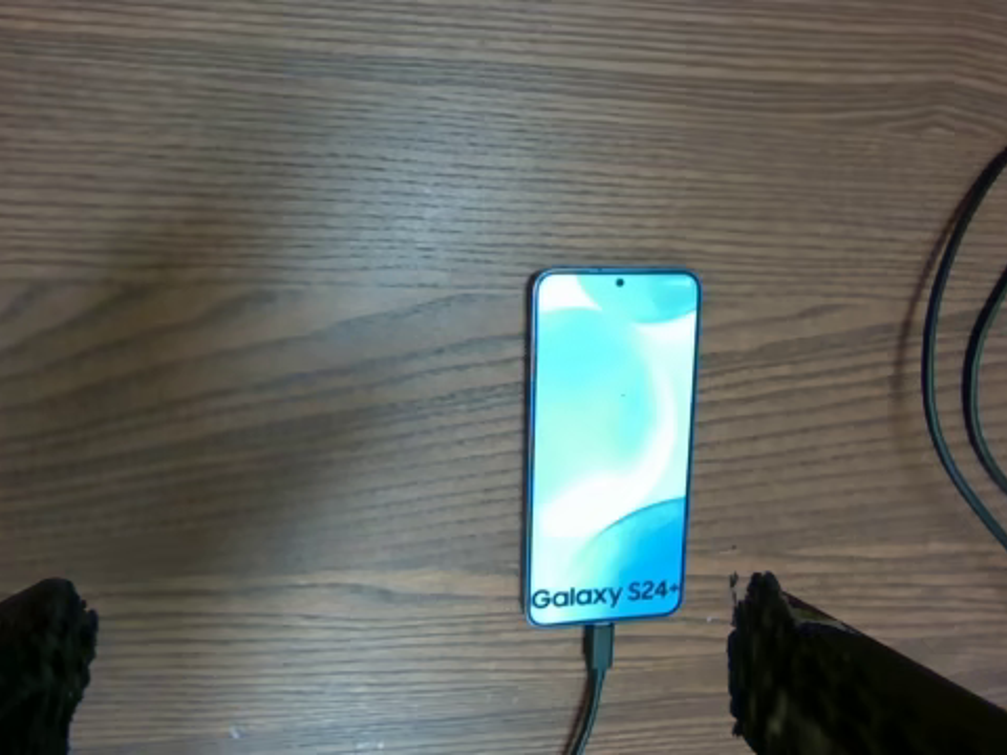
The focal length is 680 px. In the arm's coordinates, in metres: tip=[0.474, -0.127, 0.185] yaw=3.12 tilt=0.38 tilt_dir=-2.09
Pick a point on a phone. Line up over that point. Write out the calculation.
Phone: pixel (615, 324)
Going straight down, the gripper lands at: (329, 404)
Offset right in the image ≈ 0.119 m
Offset up in the image ≈ 0.034 m
Image right, in the arm's axes = (cos(yaw), sin(yaw)) = (cos(3.12), sin(3.12)) = (-1.000, 0.022)
Image up, in the arm's axes = (-sin(yaw), cos(yaw)) = (-0.022, -1.000)
Move = offset right × image right + offset up × image up = 0.119 × (-1.000, 0.022) + 0.034 × (-0.022, -1.000) = (-0.120, -0.031) m
Target = tip + move = (0.474, -0.127) + (-0.120, -0.031) = (0.354, -0.158) m
Length of the move = √((-0.120)² + (-0.031)²) = 0.124 m
Lined up before moving (within 0.02 m)? 0.124 ≥ 0.02, so no
